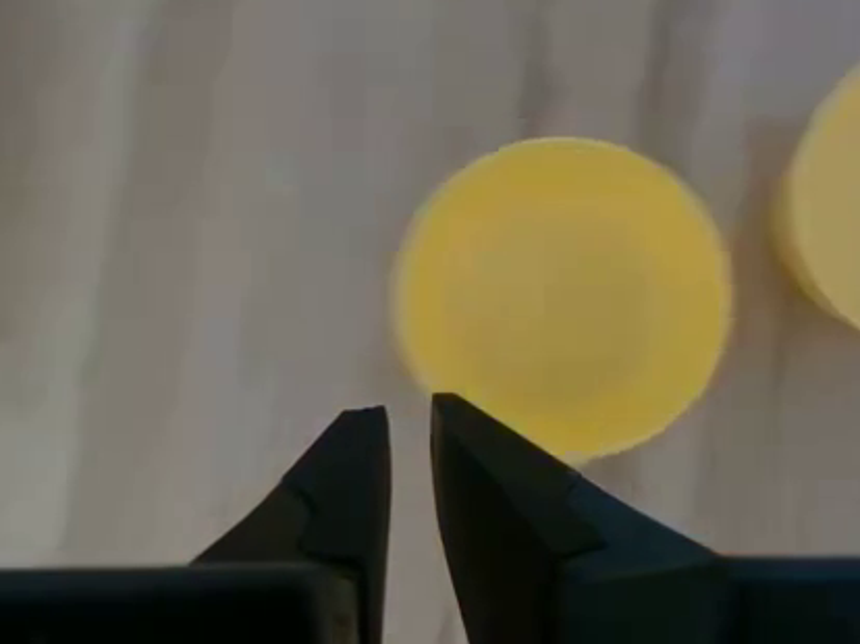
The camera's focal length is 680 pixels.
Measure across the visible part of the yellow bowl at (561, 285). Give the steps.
True span ≈ 12.0 cm
Edge pixels: (417, 212), (713, 364)
Span in the image = √((713 − 417)² + (364 − 212)²) = 333 px
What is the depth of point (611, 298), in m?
0.286
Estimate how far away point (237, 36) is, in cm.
32.7
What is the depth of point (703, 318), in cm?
24.2
